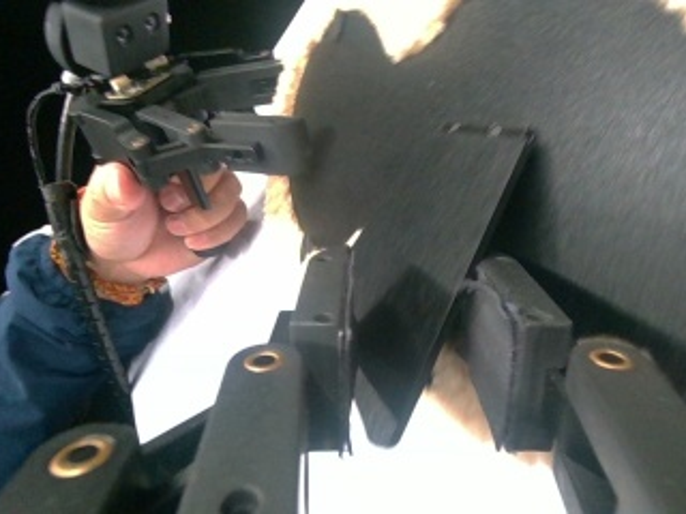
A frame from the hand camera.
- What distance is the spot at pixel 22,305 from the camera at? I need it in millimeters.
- About 319 millimeters.
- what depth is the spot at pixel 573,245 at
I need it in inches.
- I'd estimate 3.7 inches.
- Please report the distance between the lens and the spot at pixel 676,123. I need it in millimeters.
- The camera is 85 millimeters from the spot at pixel 676,123.
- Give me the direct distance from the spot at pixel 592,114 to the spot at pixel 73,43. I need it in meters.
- 0.233 meters or so.
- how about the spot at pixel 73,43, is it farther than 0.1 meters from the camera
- yep
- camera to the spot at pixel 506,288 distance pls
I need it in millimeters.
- Its depth is about 80 millimeters.
